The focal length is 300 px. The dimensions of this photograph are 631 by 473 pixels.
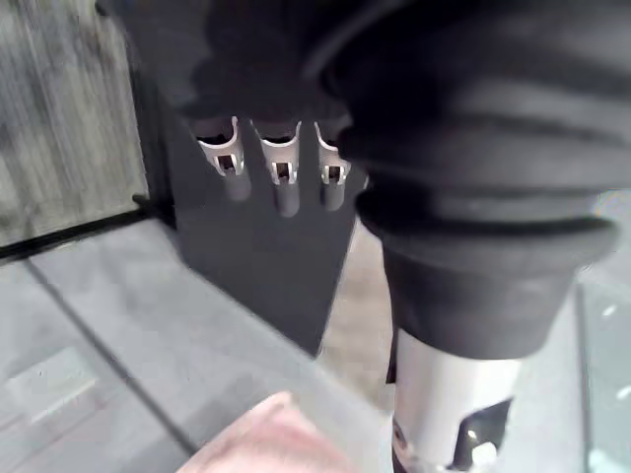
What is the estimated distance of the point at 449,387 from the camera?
7.8 cm

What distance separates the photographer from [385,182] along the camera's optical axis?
2.41 inches

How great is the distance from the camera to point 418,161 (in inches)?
2.04

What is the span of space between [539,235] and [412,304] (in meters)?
0.031

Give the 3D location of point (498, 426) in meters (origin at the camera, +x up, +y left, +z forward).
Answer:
(-0.049, -0.048, 0.083)

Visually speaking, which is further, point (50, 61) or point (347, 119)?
point (50, 61)

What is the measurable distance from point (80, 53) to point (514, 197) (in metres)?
0.783

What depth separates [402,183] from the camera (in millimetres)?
58

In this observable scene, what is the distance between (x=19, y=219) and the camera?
1.893 feet

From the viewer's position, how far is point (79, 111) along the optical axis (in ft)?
1.919

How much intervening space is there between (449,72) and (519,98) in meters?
0.011

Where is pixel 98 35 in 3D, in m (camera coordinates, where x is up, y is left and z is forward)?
(0.404, 0.434, 0.554)

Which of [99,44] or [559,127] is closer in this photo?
[559,127]

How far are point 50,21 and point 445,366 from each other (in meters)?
0.775

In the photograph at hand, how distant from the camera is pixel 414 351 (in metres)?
0.081

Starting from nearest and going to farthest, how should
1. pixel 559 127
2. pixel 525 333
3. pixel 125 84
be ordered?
pixel 559 127 → pixel 525 333 → pixel 125 84

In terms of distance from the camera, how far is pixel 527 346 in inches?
2.80

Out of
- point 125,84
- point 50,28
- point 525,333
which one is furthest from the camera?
point 125,84

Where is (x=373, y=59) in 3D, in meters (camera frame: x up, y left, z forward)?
(0.033, -0.008, 0.051)

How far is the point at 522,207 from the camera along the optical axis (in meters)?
0.053

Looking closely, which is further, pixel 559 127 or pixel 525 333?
pixel 525 333

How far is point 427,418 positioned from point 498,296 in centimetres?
4.7
